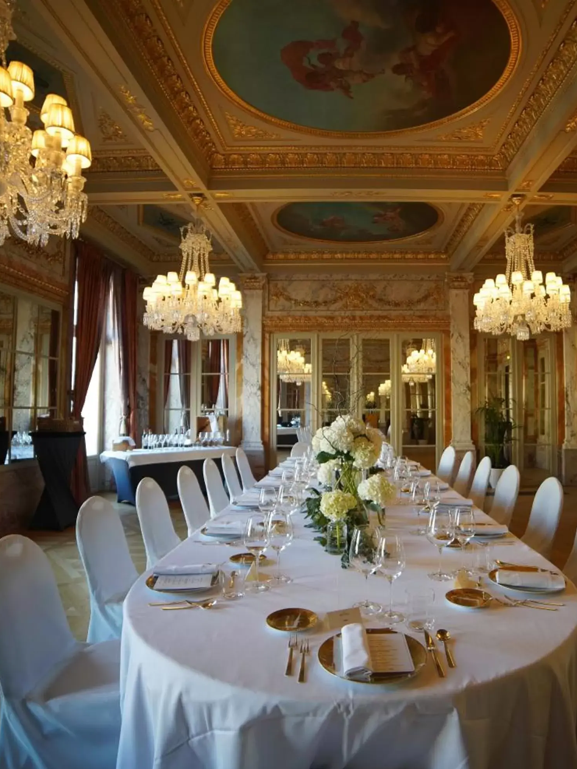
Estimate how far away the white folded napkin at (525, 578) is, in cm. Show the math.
Edges: (493, 578), (565, 580)
Real size across the view ≈ 23.4 cm
Apparent size = √((565 − 493)² + (580 − 578)²) = 72 px
Focal length ≈ 530 px
Depth = focal length × real size / apparent size = 530 × 23.4 / 72 = 172.2 cm
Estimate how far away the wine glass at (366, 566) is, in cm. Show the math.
Edges: (365, 525), (364, 614)
Real size across the view ≈ 28.0 cm
Apparent size = √((365 − 364)² + (614 − 525)²) = 89 px
Depth = focal length × real size / apparent size = 530 × 28.0 / 89 = 166.7 cm
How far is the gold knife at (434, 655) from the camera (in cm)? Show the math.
Edges: (424, 630), (445, 677)
Real size across the view ≈ 12.7 cm
Apparent size = √((445 − 424)² + (677 − 630)²) = 51 px
Depth = focal length × real size / apparent size = 530 × 12.7 / 51 = 132.0 cm
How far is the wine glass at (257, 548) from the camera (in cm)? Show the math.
Edges: (257, 516), (257, 592)
Real size across the view ≈ 27.9 cm
Apparent size = 592 − 516 = 76 px
Depth = focal length × real size / apparent size = 530 × 27.9 / 76 = 194.6 cm
